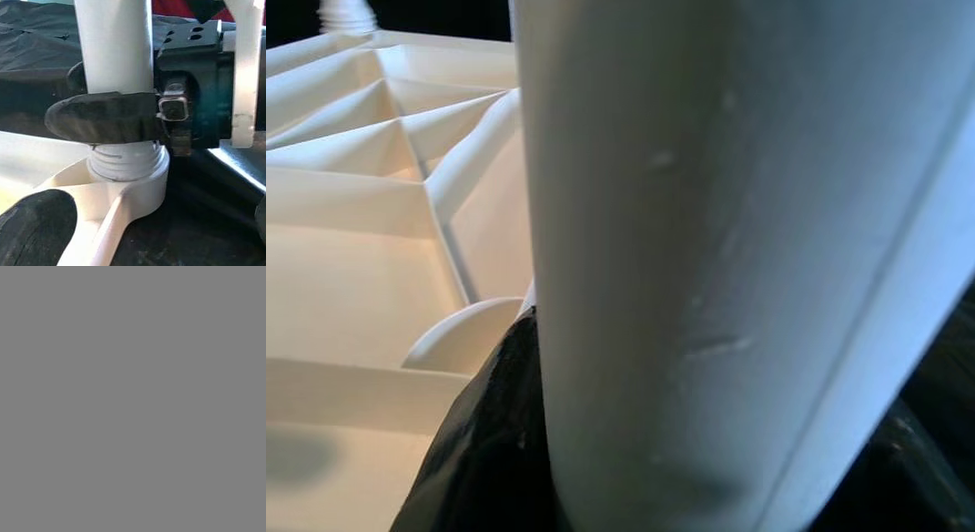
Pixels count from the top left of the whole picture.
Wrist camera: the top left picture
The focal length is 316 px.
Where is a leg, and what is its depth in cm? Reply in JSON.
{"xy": [113, 44], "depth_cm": 14.7}
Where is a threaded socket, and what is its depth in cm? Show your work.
Location: (128, 171)
Edge pixels: (86, 165), (168, 159)
Span in the image = √((168 − 86)² + (165 − 159)²) = 82 px
Real span ≈ 4.9 cm
Distance = focal length × real span / span in the image = 316 × 4.9 / 82 = 18.9 cm
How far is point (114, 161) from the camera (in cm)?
17.6
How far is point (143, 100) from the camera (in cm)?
14.2
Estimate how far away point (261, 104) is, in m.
0.14
